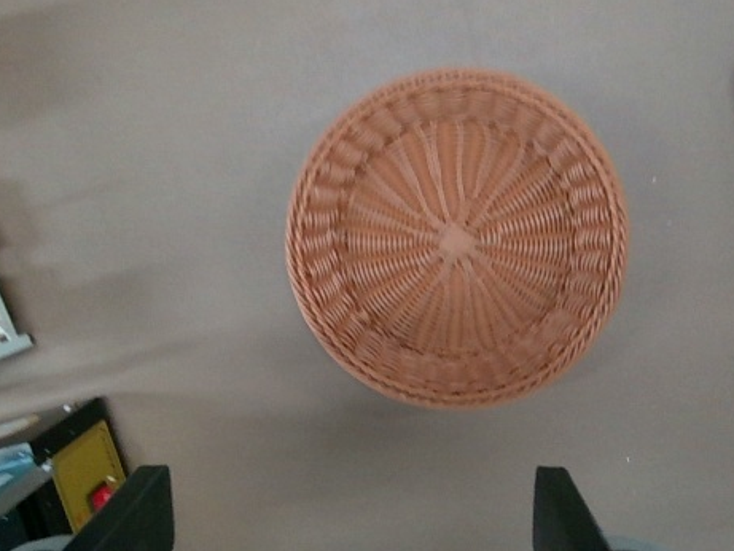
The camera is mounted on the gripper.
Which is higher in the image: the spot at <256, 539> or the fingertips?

the fingertips

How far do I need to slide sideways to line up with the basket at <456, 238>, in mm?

right 62 millimeters

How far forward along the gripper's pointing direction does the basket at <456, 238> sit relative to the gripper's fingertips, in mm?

415 millimeters

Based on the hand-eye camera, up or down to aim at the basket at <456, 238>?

up

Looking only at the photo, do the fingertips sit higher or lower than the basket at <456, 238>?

lower

